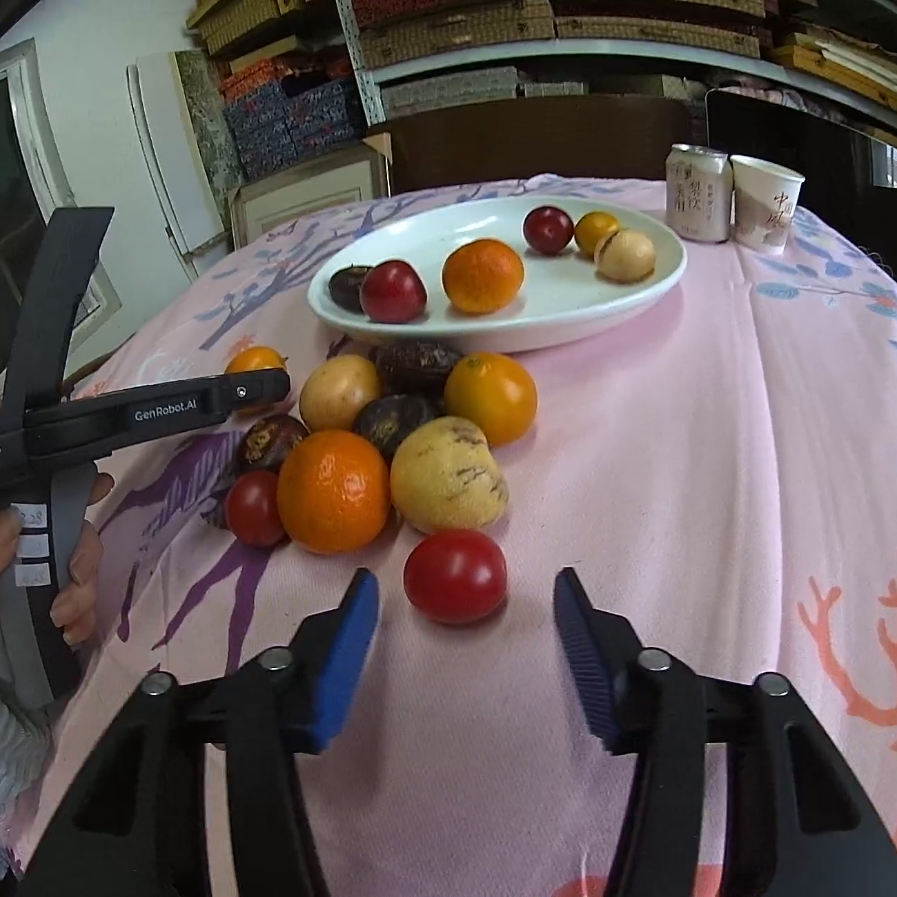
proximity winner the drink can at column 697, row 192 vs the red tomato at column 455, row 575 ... The red tomato.
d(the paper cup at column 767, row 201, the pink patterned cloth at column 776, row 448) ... 27.3 cm.
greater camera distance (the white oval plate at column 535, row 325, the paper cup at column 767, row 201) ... The paper cup.
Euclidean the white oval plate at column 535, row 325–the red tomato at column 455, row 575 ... 11.3 cm.
